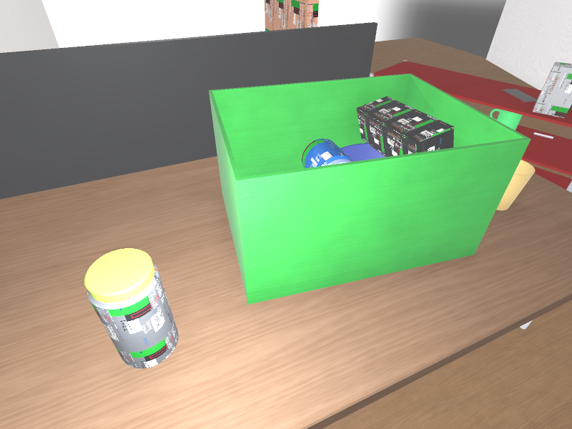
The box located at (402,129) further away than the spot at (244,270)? yes
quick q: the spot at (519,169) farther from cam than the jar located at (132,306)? yes
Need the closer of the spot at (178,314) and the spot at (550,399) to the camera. That's the spot at (178,314).
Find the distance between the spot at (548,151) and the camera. Its depth is about 137.2 cm.
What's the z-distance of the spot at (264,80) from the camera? Its depth is about 113.7 cm.
